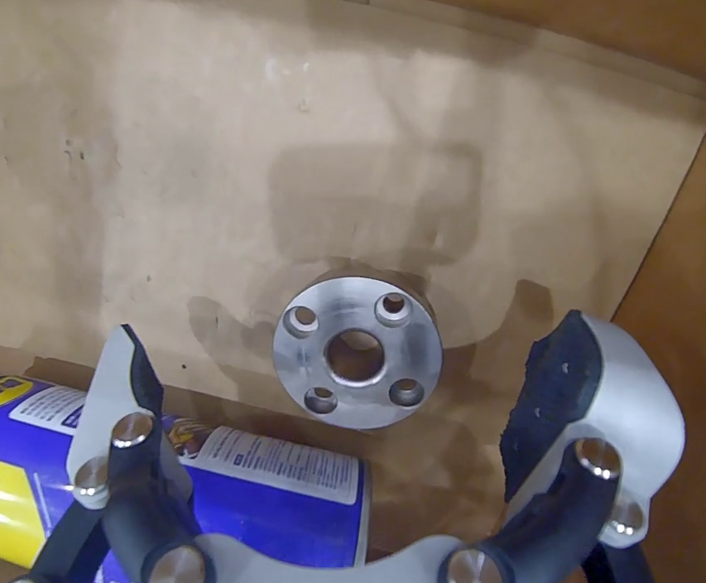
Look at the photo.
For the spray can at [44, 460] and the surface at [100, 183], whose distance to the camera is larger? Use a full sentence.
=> Of the spray can at [44, 460] and the surface at [100, 183], the one sitting further away is the surface at [100, 183].
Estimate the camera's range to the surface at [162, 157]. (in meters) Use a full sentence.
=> The range from the camera to the surface at [162, 157] is 0.138 meters.
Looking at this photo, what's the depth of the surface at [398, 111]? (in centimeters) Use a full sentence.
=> From the lens, the surface at [398, 111] is about 13.0 centimeters away.
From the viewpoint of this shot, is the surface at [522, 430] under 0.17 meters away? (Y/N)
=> Y
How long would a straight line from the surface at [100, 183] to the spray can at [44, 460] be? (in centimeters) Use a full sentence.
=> Going straight from the surface at [100, 183] to the spray can at [44, 460] covers 9.8 centimeters.
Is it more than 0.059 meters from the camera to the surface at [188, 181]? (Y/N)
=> Y
